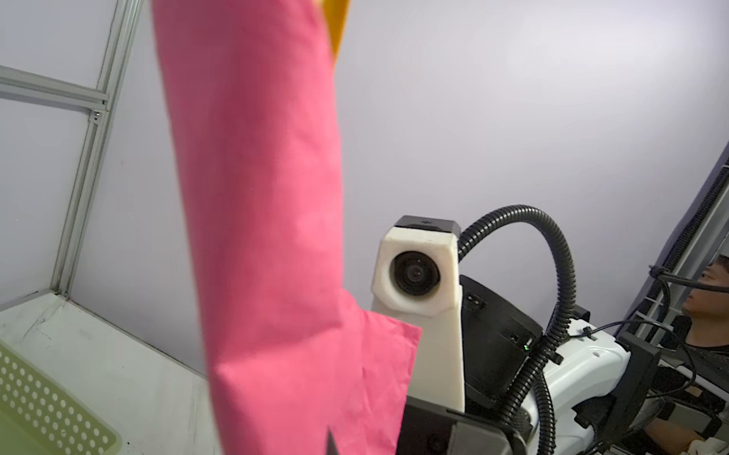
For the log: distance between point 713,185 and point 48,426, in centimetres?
98.7 centimetres
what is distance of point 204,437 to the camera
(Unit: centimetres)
58.8 centimetres
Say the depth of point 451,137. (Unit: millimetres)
684 millimetres
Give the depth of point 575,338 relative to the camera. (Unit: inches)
17.6 inches
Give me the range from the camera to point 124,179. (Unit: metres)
0.711 metres
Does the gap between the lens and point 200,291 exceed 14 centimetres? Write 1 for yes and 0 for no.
0
